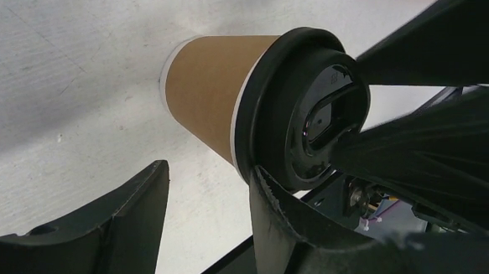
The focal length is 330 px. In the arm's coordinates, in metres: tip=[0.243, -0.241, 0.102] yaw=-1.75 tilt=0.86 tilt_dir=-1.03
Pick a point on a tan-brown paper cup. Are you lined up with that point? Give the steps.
Tan-brown paper cup: pixel (206, 72)
Going straight down, the gripper lands at: (122, 121)
Gap right in the picture: about 0.025 m
Gap up in the picture: about 0.037 m
Picture right, in the arm's axes = (cos(yaw), sin(yaw)) = (cos(-1.75), sin(-1.75)) = (-0.178, -0.984)
Picture up, in the arm's axes = (-sin(yaw), cos(yaw)) = (0.984, -0.178)
Move = gap right * picture right + gap up * picture up = 0.025 * (-0.178, -0.984) + 0.037 * (0.984, -0.178) = (0.032, -0.031) m
Goal = tip + move = (0.243, -0.241) + (0.032, -0.031) = (0.275, -0.272) m
Length of the move = sqrt(0.032^2 + (-0.031)^2) = 0.045 m
Lined up (within 0.02 m)? 0.045 >= 0.02, so no
